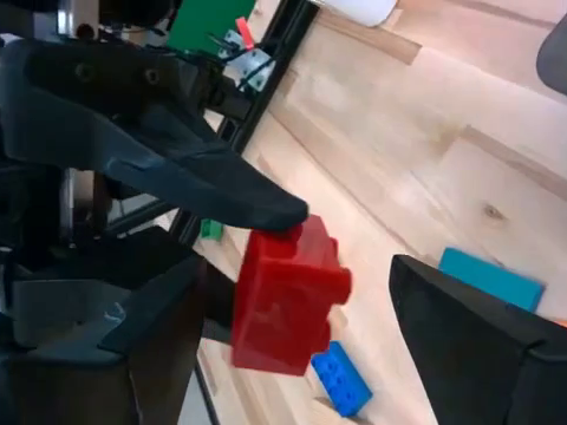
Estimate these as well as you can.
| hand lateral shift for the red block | left: 0.008 meters |
